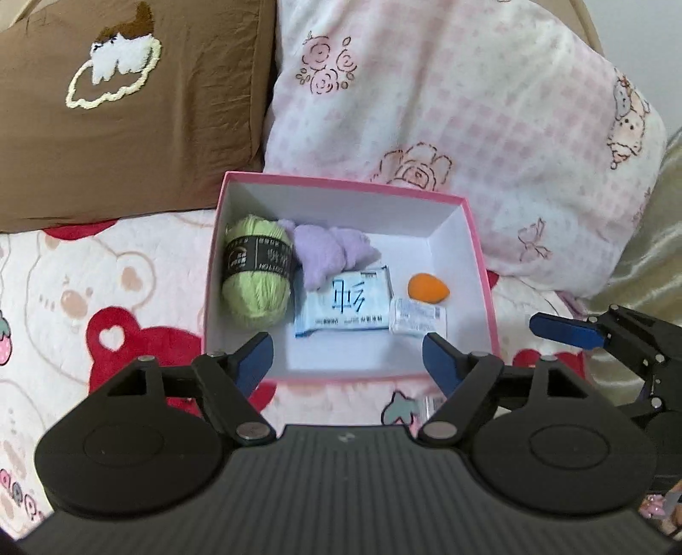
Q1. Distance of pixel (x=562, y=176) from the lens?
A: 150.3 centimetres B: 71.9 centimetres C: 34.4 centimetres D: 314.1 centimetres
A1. C

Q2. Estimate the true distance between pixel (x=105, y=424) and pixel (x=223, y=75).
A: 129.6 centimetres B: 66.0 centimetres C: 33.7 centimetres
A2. C

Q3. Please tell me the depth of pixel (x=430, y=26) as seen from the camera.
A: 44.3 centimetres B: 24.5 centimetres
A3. B

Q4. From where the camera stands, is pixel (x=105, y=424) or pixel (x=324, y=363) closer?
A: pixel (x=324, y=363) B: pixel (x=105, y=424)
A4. B

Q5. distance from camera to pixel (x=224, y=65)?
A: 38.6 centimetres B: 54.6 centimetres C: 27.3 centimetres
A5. C

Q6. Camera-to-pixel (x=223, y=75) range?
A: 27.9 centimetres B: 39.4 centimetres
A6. A

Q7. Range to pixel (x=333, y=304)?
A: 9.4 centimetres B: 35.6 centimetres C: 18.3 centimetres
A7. B

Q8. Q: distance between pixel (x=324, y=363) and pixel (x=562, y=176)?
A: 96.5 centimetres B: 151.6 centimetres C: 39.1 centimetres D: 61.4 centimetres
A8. C

